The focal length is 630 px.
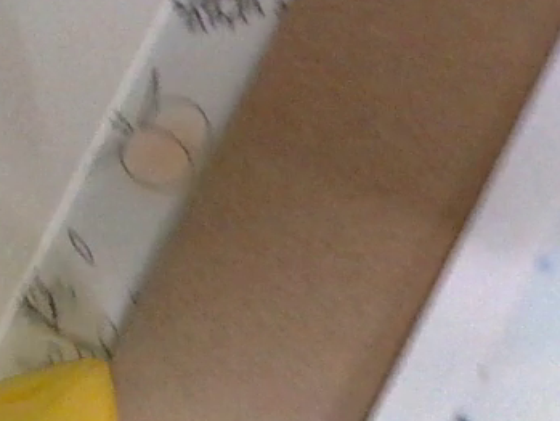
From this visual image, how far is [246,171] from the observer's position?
10.2 cm

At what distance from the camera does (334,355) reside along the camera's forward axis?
11.2cm

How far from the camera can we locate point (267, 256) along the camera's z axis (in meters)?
0.106

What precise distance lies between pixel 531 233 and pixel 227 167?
0.190 feet

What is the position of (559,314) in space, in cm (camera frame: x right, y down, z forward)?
(5.4, 2.0, 11.8)

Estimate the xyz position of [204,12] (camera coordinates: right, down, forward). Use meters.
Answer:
(-0.012, -0.031, 0.096)

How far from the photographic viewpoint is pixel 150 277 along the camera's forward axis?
0.341 feet

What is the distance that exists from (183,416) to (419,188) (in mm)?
56

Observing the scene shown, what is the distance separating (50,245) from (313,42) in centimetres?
5.2

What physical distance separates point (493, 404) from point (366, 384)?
0.027 m

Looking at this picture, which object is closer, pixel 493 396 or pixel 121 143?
pixel 121 143

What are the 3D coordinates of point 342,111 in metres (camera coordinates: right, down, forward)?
(0.010, -0.016, 0.102)

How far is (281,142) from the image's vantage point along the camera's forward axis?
10.2 centimetres

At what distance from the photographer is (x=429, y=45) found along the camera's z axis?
0.335 feet

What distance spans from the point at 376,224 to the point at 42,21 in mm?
62

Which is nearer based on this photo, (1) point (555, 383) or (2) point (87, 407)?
(2) point (87, 407)

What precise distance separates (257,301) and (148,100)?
3.8 centimetres

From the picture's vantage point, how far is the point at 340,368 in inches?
4.46

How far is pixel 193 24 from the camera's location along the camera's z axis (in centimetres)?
9.6

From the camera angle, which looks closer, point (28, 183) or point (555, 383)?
point (28, 183)

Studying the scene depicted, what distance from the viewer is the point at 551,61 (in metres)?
0.107
